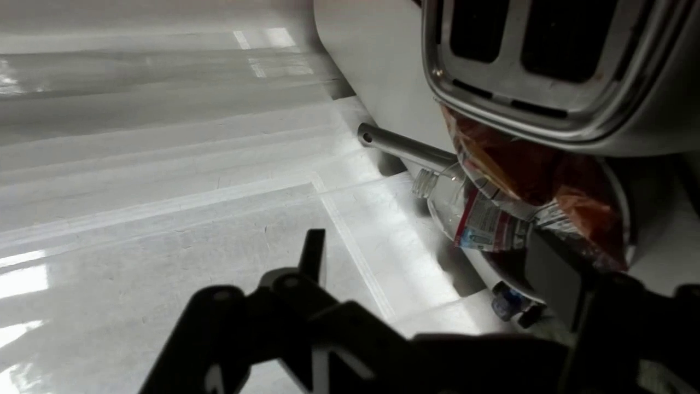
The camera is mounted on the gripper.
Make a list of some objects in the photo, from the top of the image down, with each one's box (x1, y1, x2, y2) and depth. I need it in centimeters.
- silver toaster: [422, 0, 700, 156], 15.5 cm
- clear plastic bottle: [412, 163, 532, 252], 35.1 cm

